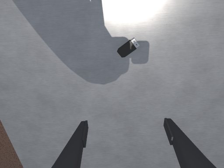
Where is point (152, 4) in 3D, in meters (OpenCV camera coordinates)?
(0.083, -0.162, 0.373)

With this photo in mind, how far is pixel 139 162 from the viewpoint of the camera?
643 mm

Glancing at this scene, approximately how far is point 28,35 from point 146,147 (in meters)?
0.475

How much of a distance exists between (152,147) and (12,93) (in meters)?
0.453

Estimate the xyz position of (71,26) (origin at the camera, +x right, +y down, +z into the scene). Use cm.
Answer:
(-8.8, -12.5, 40.0)

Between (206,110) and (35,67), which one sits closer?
(35,67)

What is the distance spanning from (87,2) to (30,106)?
326mm

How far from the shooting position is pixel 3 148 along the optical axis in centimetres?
194.2

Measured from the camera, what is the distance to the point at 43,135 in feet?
1.902

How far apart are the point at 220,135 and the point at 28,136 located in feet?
1.968

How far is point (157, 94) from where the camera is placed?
19.27 inches

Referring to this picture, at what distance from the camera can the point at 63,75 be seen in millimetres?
465

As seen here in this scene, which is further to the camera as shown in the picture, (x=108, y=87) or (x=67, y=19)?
(x=108, y=87)

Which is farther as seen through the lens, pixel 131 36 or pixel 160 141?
pixel 160 141

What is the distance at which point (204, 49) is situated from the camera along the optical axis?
0.421 meters

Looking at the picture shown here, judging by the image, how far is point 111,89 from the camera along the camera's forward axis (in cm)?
48.4

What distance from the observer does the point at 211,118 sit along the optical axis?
53.0 cm
